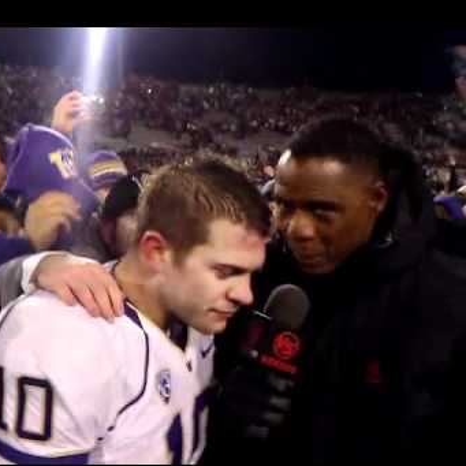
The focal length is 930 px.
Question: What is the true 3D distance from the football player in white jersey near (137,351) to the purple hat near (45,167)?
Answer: The purple hat near (45,167) lies at a distance from the football player in white jersey near (137,351) of about 0.89 m.

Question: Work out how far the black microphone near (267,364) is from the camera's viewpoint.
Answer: From the lens, the black microphone near (267,364) is about 1.34 m away.

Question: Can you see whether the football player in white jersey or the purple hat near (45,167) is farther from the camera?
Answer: Of the football player in white jersey and the purple hat near (45,167), the one sitting further away is the purple hat.

